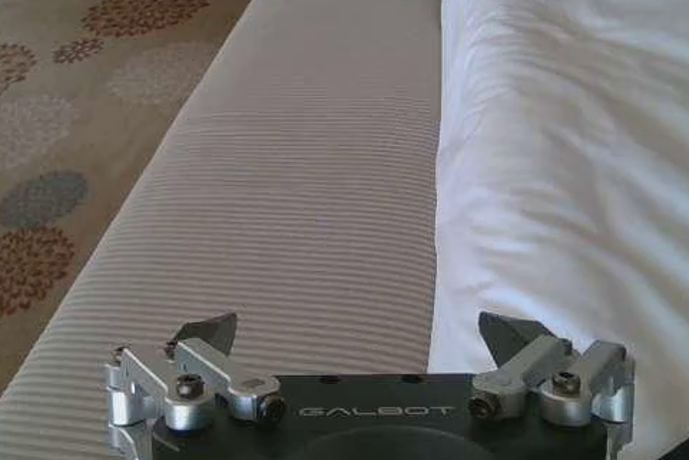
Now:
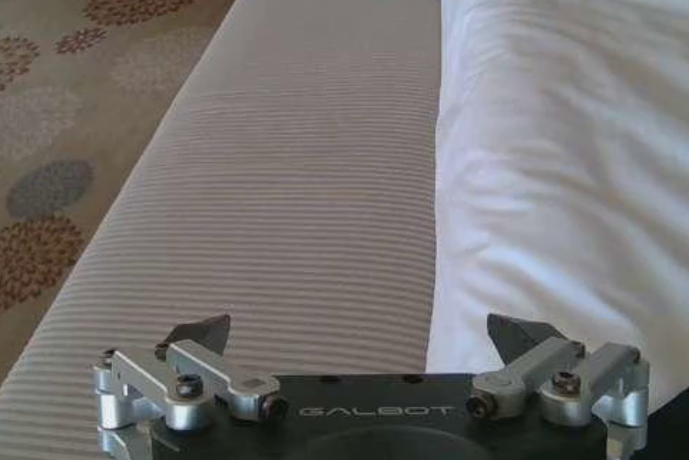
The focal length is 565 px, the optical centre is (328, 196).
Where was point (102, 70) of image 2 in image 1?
[99, 81]
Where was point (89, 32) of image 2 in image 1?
[87, 42]
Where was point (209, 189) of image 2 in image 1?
[210, 212]
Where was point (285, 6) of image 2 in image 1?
[288, 29]
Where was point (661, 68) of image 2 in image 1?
[658, 114]
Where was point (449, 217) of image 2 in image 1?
[451, 253]
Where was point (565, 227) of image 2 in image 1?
[566, 271]
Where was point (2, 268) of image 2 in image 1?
out of view
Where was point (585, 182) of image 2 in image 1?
[586, 227]
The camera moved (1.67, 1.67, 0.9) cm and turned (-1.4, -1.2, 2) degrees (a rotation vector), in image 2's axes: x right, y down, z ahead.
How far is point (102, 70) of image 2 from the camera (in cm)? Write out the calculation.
Match in image 1: (99, 81)
Lens distortion: small
With the camera's turn undone = (99, 81) rotated by (1.4, 1.2, -2) degrees = (107, 75)
Shift in x = 107 - 102 = 5 px, too small to triangulate
Depth ≈ 202.4 cm
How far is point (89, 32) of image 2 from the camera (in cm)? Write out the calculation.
Match in image 1: (87, 42)
Lens distortion: small
With the camera's turn undone = (87, 42) rotated by (1.4, 1.2, -2) degrees = (94, 37)
Shift in x = 94 - 89 = 5 px, too small to triangulate
Depth ≈ 227.4 cm
